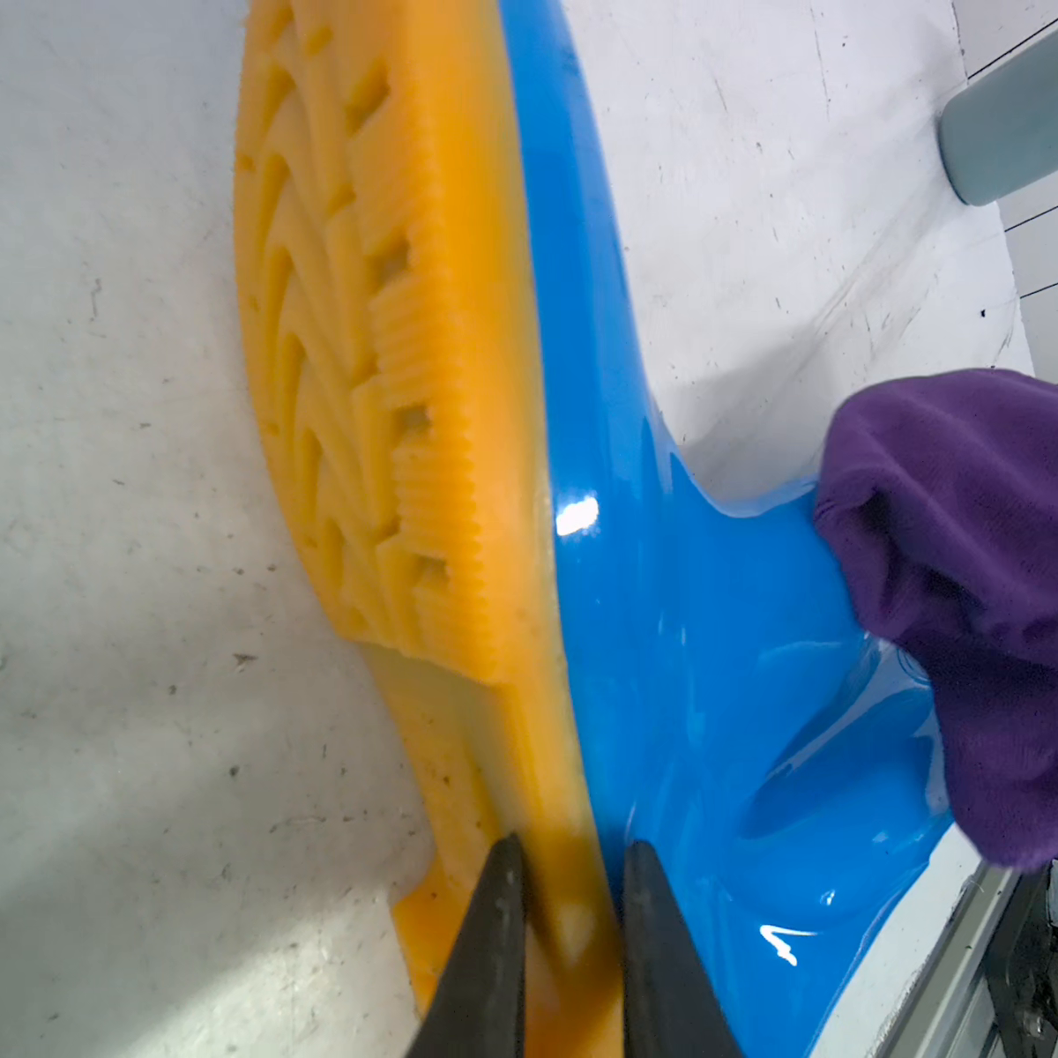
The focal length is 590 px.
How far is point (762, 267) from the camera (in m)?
0.254
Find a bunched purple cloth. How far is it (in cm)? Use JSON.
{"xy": [1005, 568], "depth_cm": 16.7}
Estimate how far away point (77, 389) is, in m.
0.106
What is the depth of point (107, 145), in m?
0.113
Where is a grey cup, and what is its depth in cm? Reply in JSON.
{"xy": [1018, 115], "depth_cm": 38.3}
